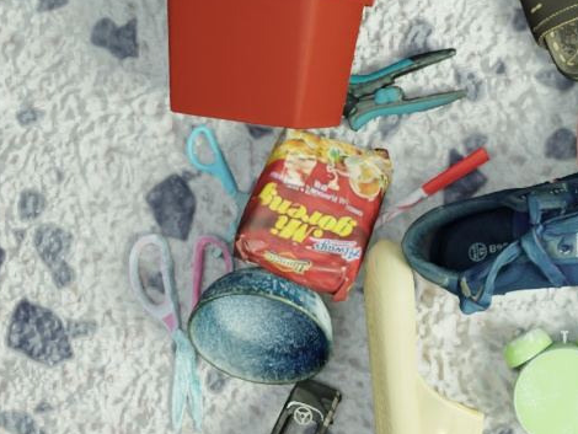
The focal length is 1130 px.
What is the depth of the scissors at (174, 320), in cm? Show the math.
Opposite edges: (208, 235), (199, 430)
Physical size parallel to the image plane ≈ 16.2 cm
Size in the image = √((208 - 199)² + (430 - 235)²) = 195 px
Depth = focal length × physical size / size in the image = 1130 × 16.2 / 195 = 93.9 cm
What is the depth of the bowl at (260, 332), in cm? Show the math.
Opposite edges: (188, 325), (331, 326)
Physical size parallel to the image plane ≈ 11.4 cm
Size in the image = √((331 - 188)² + (326 - 325)²) = 143 px
Depth = focal length × physical size / size in the image = 1130 × 11.4 / 143 = 90.1 cm
